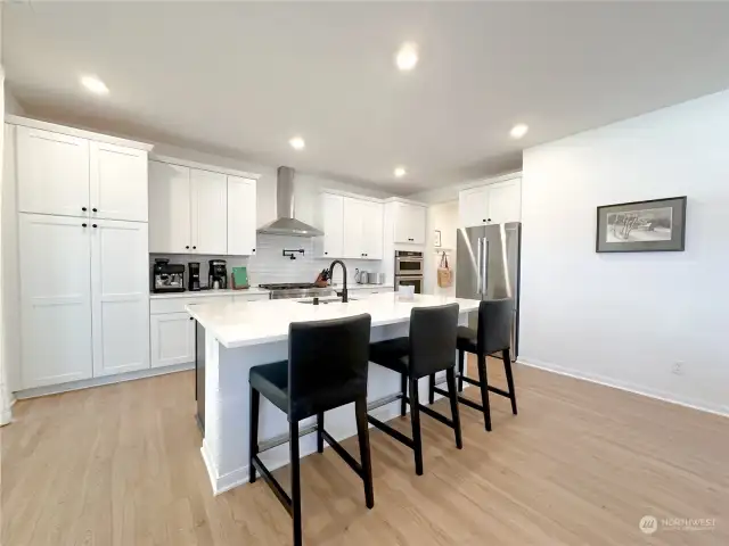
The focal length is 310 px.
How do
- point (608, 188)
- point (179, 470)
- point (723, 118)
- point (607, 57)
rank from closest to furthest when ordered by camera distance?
point (179, 470), point (607, 57), point (723, 118), point (608, 188)

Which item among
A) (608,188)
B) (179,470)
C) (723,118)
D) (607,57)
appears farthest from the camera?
(608,188)

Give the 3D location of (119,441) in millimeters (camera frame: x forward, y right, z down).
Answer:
(2059, -1637, 1128)

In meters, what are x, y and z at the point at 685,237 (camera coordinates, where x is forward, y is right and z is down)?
(2.72, 2.82, -0.32)

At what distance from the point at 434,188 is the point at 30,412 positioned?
5812mm

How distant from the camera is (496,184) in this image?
13.9ft

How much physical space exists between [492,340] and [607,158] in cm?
243

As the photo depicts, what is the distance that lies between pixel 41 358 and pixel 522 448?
393 centimetres

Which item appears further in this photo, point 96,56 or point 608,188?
point 608,188

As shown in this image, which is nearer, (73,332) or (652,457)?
(652,457)

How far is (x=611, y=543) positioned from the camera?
1.34m

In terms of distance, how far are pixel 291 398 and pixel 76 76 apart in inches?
118

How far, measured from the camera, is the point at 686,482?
172cm

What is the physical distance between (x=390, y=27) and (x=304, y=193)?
3321 millimetres

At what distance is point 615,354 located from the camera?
123 inches

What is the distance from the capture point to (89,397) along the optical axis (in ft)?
9.00

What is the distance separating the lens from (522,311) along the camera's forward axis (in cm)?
387

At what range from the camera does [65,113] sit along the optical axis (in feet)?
9.86

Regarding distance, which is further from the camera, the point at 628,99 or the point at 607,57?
the point at 628,99

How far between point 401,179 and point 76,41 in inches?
159

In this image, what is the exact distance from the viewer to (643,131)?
9.64 feet

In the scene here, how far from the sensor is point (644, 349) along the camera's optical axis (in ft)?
9.68

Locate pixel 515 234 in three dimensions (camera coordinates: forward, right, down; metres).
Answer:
(3.91, 1.91, -0.48)
